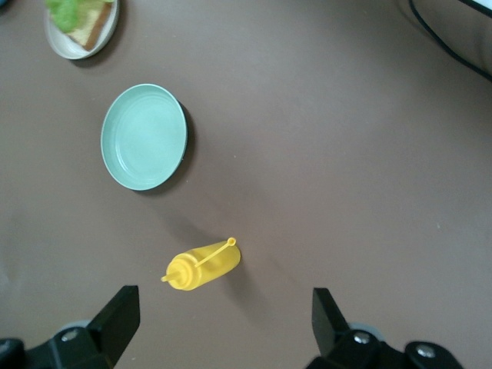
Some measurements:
To be in line with the yellow squeeze bottle, the fingertips should slide 4 cm to the left.
Moving straight along its axis, the tool tip reaches the level of the yellow squeeze bottle after 20 cm.
